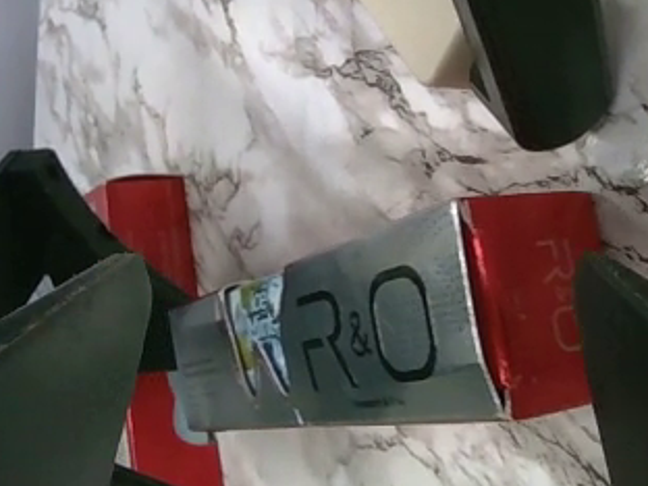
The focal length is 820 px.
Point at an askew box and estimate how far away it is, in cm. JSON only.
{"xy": [433, 320], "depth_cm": 16.9}
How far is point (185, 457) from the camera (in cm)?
36.7
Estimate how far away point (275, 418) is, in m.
0.242
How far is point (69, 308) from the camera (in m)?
0.114
